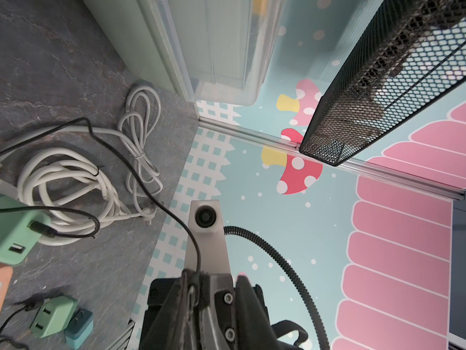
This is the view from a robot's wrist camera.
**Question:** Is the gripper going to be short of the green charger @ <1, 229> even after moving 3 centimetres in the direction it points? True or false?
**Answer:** true

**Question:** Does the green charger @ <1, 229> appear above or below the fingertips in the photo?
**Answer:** above

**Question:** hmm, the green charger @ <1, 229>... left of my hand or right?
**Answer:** left

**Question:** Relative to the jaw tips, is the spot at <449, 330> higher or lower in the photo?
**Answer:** lower

